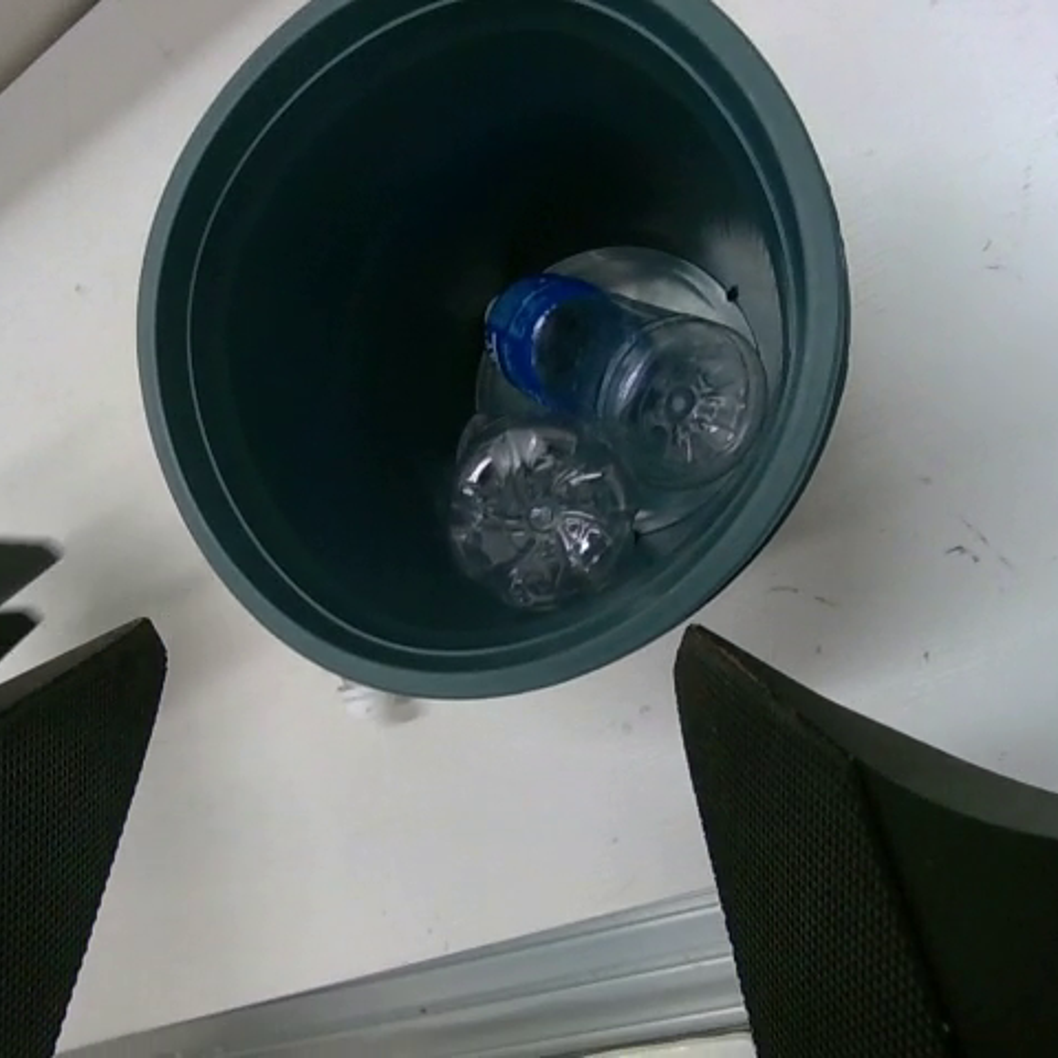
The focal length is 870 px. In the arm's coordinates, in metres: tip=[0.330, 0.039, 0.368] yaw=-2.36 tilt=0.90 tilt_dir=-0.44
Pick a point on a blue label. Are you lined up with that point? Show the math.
Blue label: pixel (519, 314)
Where the gripper would land if it went straight down: (602, 571)
Offset right in the picture ≈ -0.068 m
Offset up in the picture ≈ 0.106 m
Picture right, in the arm's axes = (cos(yaw), sin(yaw)) = (cos(-2.36), sin(-2.36)) = (-0.710, -0.704)
Picture up, in the arm's axes = (-sin(yaw), cos(yaw)) = (0.704, -0.710)
Move = offset right * picture right + offset up * picture up = -0.068 * (-0.710, -0.704) + 0.106 * (0.704, -0.710) = (0.123, -0.027) m
Target = tip + move = (0.330, 0.039) + (0.123, -0.027) = (0.453, 0.012) m
Distance to move = sqrt(0.123^2 + (-0.027)^2) = 0.126 m
Lined up (within 0.02 m)? 0.126 >= 0.02, so no
